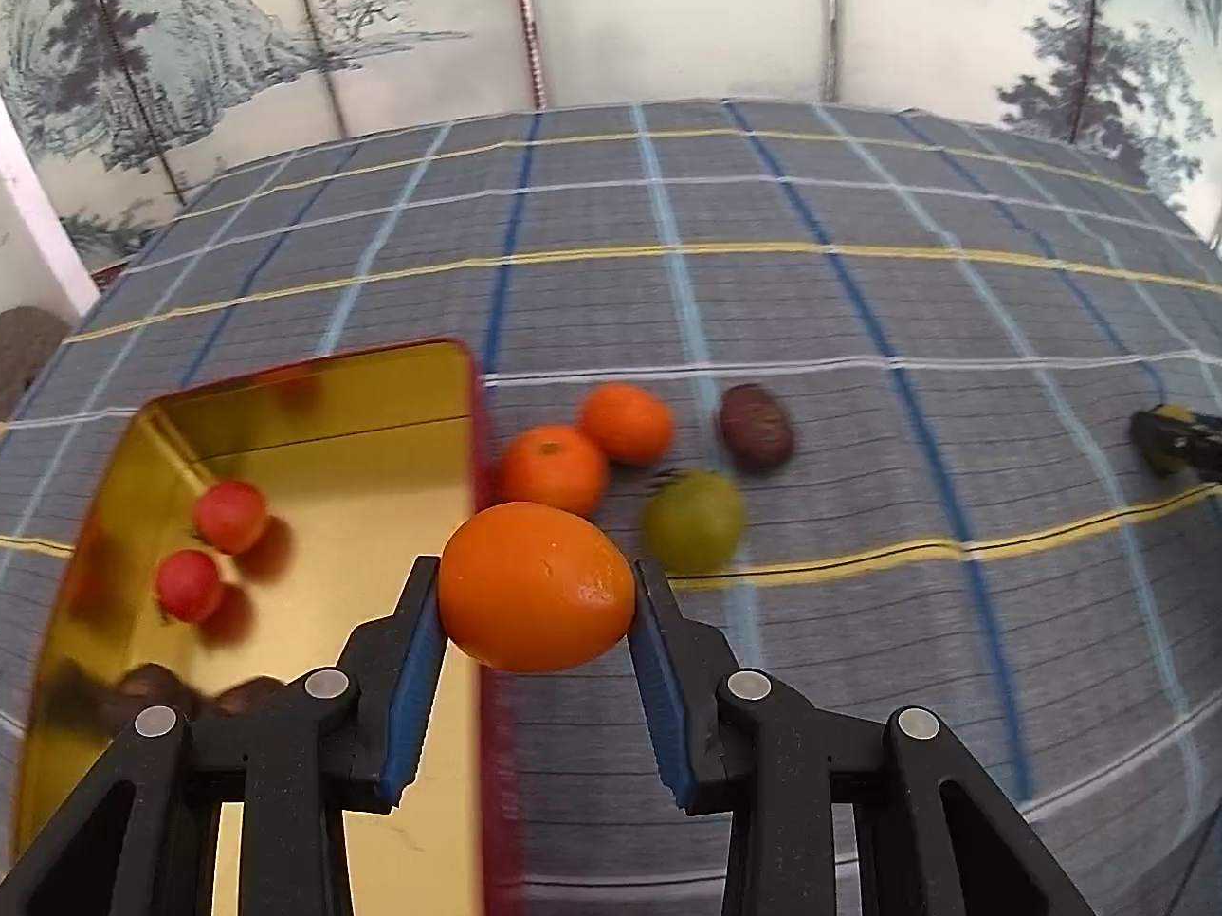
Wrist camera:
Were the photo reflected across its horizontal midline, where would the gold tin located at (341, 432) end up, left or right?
left
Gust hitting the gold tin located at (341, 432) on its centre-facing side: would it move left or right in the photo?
left
